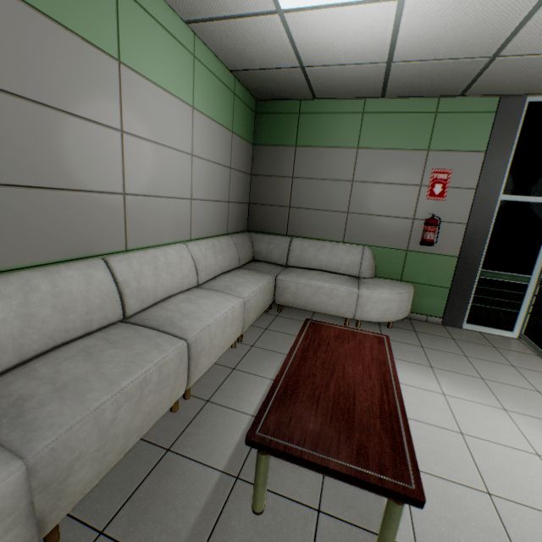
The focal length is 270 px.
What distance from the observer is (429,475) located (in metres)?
1.79

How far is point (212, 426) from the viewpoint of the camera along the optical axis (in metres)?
2.01

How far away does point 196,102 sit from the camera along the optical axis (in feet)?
10.1

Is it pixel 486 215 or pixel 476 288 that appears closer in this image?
pixel 486 215

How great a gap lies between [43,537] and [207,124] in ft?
12.2

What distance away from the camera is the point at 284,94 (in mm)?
4188

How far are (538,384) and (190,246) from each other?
13.6 feet

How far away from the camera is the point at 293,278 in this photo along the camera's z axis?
4.07m

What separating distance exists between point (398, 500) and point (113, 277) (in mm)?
2253

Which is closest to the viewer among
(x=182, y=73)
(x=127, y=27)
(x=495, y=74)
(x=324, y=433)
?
(x=324, y=433)

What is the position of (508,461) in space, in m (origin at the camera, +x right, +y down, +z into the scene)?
(1.71, 1.37, 1.95)

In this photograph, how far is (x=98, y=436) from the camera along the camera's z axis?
1351mm

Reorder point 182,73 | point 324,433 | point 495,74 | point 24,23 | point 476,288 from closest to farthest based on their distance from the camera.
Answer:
point 324,433 < point 24,23 < point 182,73 < point 495,74 < point 476,288

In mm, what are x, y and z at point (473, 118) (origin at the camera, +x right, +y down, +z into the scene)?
(2802, -2112, 3744)

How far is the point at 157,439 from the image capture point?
6.11 feet

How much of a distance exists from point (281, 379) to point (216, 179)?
2916 mm

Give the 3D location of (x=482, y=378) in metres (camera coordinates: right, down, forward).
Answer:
(2.32, 1.17, 2.97)

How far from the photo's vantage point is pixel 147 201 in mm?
2615

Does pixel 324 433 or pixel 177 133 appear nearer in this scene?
pixel 324 433

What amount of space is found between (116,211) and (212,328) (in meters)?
1.28

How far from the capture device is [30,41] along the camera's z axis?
1.57 m

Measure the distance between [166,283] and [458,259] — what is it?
4.15m

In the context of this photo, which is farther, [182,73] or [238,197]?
[238,197]
